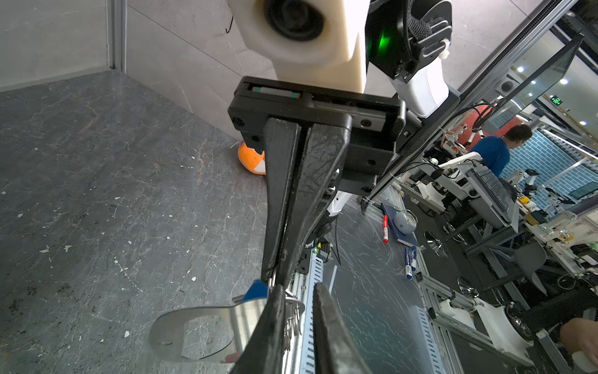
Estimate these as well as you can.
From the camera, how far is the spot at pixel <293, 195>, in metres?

0.107

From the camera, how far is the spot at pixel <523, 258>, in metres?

2.135

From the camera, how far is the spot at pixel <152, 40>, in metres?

0.689

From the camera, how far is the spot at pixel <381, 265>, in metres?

0.695

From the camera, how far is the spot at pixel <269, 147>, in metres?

0.112

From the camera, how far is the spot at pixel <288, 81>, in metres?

0.125

